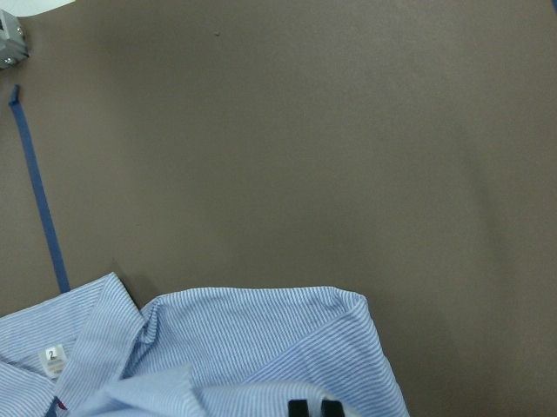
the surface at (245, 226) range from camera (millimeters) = 289
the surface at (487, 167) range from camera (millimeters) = 254
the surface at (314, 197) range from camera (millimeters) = 279
